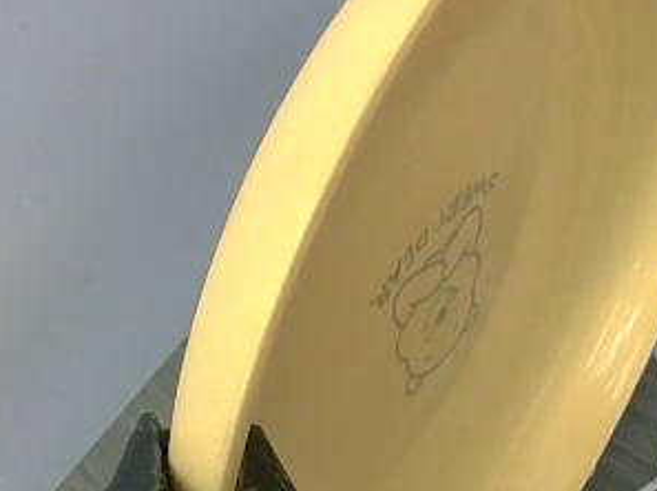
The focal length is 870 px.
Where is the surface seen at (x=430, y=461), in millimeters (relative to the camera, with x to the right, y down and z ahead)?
(25, 53, 212)

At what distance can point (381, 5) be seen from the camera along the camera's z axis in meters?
0.112

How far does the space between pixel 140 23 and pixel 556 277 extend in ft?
0.781

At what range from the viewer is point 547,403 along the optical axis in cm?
24.7

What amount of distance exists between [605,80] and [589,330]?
7.3 centimetres

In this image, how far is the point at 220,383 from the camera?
0.108 meters

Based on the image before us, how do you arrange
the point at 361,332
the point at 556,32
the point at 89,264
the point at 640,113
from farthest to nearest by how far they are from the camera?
the point at 89,264 > the point at 640,113 > the point at 556,32 > the point at 361,332

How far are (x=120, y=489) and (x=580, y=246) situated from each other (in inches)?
6.40

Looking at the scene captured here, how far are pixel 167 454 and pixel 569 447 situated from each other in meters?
0.162

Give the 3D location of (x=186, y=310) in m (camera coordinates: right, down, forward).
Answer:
(-0.080, 0.037, 0.482)

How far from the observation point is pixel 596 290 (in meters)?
0.247

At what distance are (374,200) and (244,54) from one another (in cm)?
29.8

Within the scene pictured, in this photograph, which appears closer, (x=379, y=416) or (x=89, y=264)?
(x=379, y=416)

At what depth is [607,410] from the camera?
0.257 metres

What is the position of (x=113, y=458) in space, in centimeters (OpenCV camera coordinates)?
(-11.0, 11.0, 43.1)

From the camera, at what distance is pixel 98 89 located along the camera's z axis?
0.389 m

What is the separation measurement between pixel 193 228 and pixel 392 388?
29.1cm

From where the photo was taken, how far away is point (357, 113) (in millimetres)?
106

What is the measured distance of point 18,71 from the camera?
1.177 feet

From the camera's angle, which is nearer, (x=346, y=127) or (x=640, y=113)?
(x=346, y=127)

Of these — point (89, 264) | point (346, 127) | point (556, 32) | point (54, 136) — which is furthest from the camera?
point (89, 264)

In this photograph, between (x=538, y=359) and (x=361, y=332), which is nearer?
(x=361, y=332)

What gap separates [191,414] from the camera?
111 millimetres
